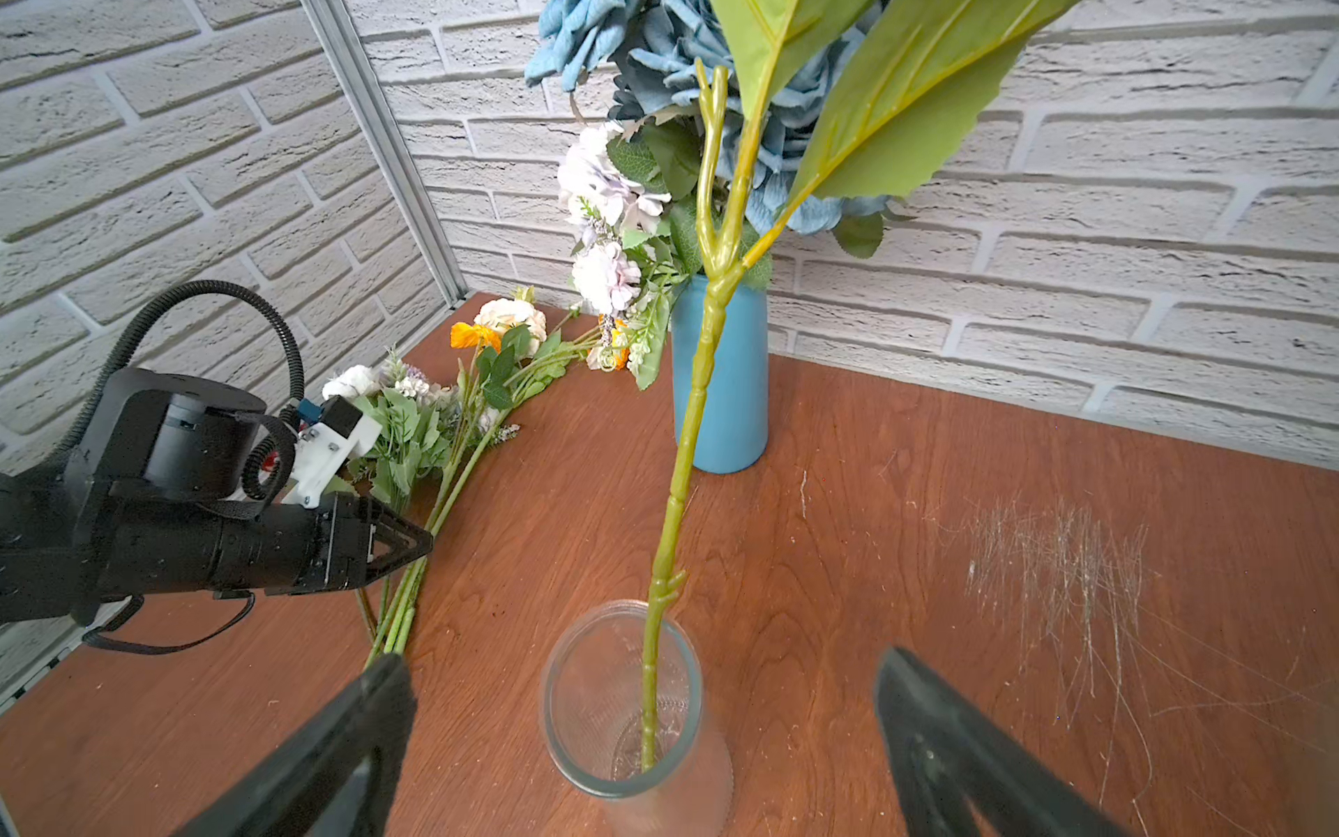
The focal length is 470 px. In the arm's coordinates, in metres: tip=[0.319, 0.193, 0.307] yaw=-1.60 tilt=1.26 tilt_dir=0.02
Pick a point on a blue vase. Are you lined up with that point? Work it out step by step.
Blue vase: pixel (732, 440)
Spot straight below the gripper: (713, 836)
Offset right in the image ≈ 0.052 m
Offset up in the image ≈ 0.268 m
Image right, in the arm's axes = (cos(yaw), sin(yaw)) = (cos(-1.60), sin(-1.60)) = (-0.029, -1.000)
Image up, in the arm's axes = (-sin(yaw), cos(yaw)) = (1.000, -0.029)
Move = offset right · image right + offset up · image up = 0.052 · (-0.029, -1.000) + 0.268 · (1.000, -0.029) = (0.266, -0.060) m
Target = tip + move = (0.319, 0.193) + (0.266, -0.060) = (0.585, 0.133) m
Length of the move = √(0.266² + (-0.060)²) = 0.273 m
Lined up (within 0.02 m)? 0.273 ≥ 0.02, so no
